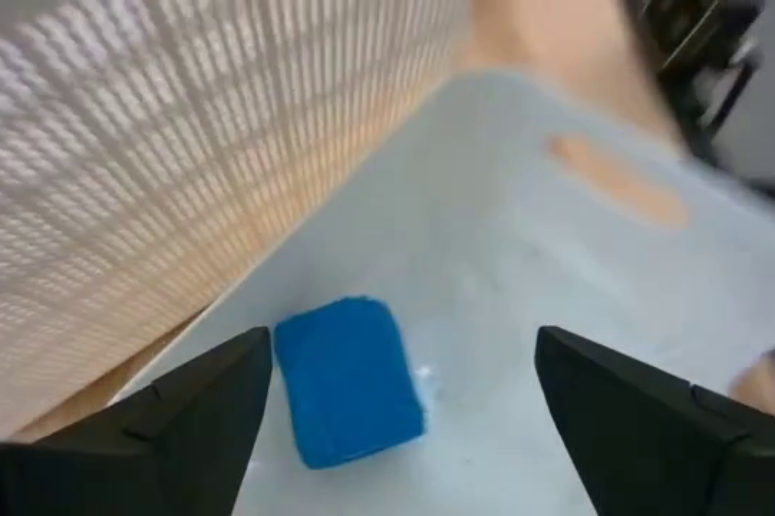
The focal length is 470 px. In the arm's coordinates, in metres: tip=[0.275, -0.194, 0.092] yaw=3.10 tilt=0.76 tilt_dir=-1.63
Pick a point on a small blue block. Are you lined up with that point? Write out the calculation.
Small blue block: pixel (349, 383)
Spot straight below the gripper: (391, 385)
Gap right in the picture ~ -0.015 m
Gap up in the picture ~ 0.000 m
Picture right, in the arm's axes = (cos(yaw), sin(yaw)) = (cos(3.10), sin(3.10)) = (-0.999, 0.042)
Picture up, in the arm's axes = (-sin(yaw), cos(yaw)) = (-0.042, -0.999)
Move = gap right * picture right + gap up * picture up = -0.015 * (-0.999, 0.042) + 0.000 * (-0.042, -0.999) = (0.015, -0.001) m
Goal = tip + move = (0.275, -0.194) + (0.015, -0.001) = (0.290, -0.195) m
Distance to move = sqrt(0.015**2 + (-0.001)**2) = 0.015 m
Lined up (within 0.02 m)? 0.015 < 0.02, so yes
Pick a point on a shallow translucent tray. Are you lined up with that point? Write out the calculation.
Shallow translucent tray: pixel (590, 288)
Spot straight below the gripper: (391, 385)
Gap right in the picture ~ 0.102 m
Gap up in the picture ~ 0.053 m
Picture right, in the arm's axes = (cos(yaw), sin(yaw)) = (cos(3.10), sin(3.10)) = (-0.999, 0.042)
Picture up, in the arm's axes = (-sin(yaw), cos(yaw)) = (-0.042, -0.999)
Move = gap right * picture right + gap up * picture up = 0.102 * (-0.999, 0.042) + 0.053 * (-0.042, -0.999) = (-0.104, -0.049) m
Goal = tip + move = (0.275, -0.194) + (-0.104, -0.049) = (0.171, -0.243) m
Distance to move = sqrt((-0.104)**2 + (-0.049)**2) = 0.115 m
Lined up (within 0.02 m)? 0.115 >= 0.02, so no
